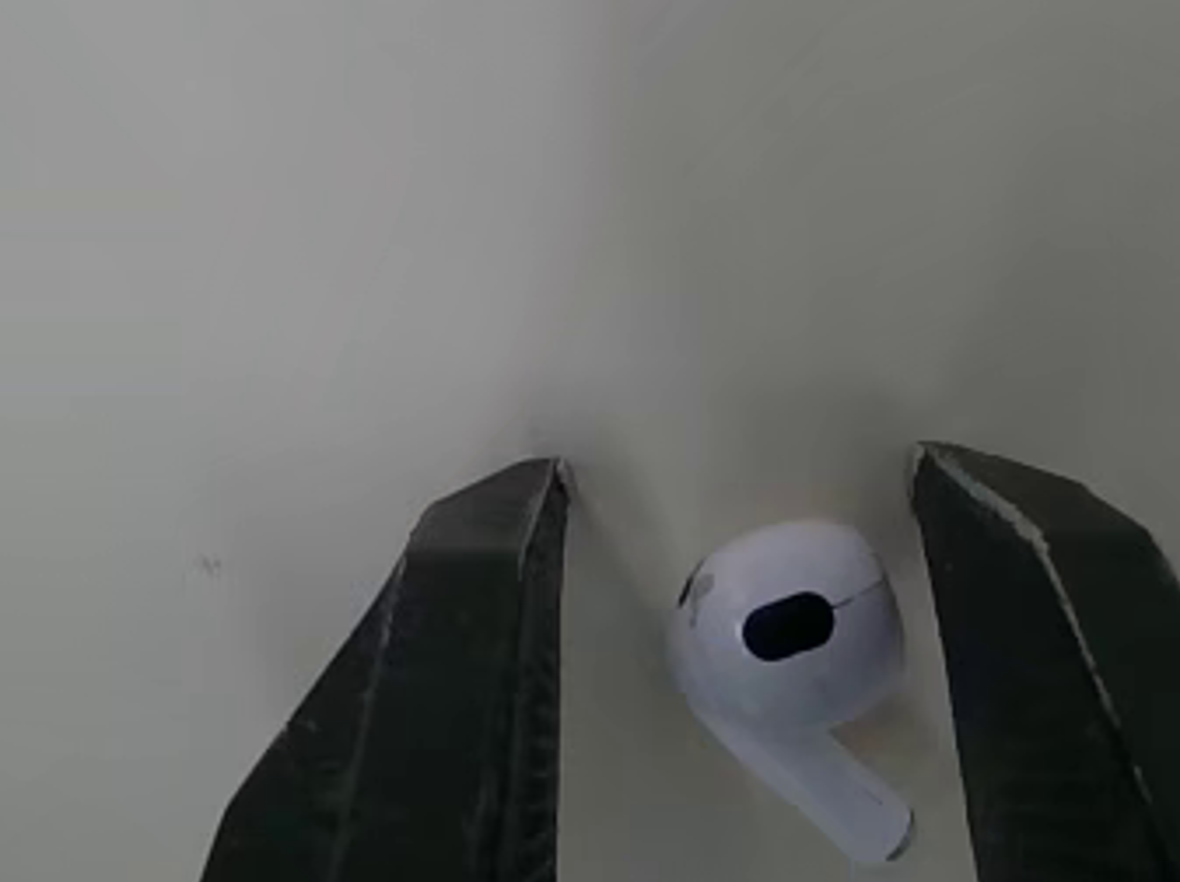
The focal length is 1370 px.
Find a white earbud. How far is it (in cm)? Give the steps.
Location: (782, 628)
Endpoints: (778, 527), (795, 806)
Size in pixels = √((795 − 778)² + (806 − 527)²) = 280 px
True size ≈ 2.2 cm
Depth = focal length × true size ÷ size in pixels = 1370 × 2.2 ÷ 280 = 10.8 cm
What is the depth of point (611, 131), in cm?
9.4
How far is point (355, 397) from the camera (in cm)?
10.0
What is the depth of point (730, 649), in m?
0.100
